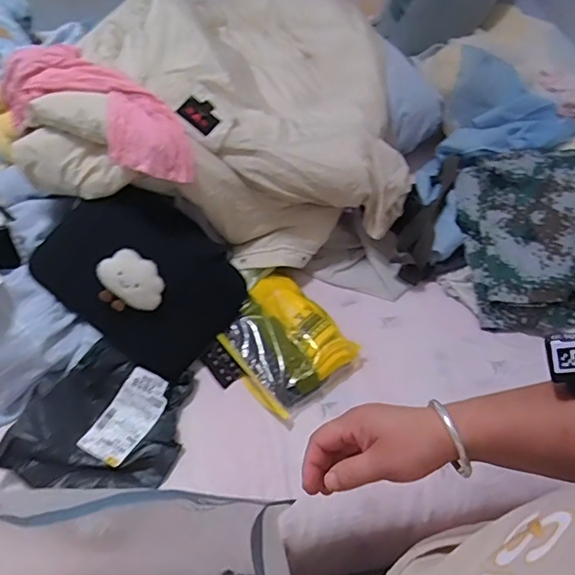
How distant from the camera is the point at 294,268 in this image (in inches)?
40.32

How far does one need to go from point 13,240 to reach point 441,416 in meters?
0.808

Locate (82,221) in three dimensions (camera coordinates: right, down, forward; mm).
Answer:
(-351, -113, 909)

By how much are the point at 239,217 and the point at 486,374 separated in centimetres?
53.3

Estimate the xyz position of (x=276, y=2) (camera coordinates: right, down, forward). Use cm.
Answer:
(-2.4, -65.2, 117.8)

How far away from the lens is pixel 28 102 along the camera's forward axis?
2.842 ft

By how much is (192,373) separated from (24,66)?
589 millimetres

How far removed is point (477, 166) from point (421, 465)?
34.02 inches

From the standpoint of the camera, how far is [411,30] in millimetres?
1382

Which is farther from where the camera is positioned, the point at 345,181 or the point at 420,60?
the point at 420,60

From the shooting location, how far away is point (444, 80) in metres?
1.158

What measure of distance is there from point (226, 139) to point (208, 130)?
0.040m

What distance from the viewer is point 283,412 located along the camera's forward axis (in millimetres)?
853

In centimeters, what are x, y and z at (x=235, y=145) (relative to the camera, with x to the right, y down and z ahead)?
(-8.8, -24.4, 89.2)

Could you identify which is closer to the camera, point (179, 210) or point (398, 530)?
point (398, 530)

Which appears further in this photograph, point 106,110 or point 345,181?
point 345,181

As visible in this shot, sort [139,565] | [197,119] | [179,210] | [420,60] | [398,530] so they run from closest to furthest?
[139,565], [398,530], [197,119], [179,210], [420,60]

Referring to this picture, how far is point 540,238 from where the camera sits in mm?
960

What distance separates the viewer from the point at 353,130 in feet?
3.171

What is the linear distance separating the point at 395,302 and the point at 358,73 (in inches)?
18.39

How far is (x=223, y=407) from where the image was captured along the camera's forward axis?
2.853 ft

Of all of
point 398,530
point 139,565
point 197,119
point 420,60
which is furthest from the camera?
point 420,60

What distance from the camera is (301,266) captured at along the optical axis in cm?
101.0
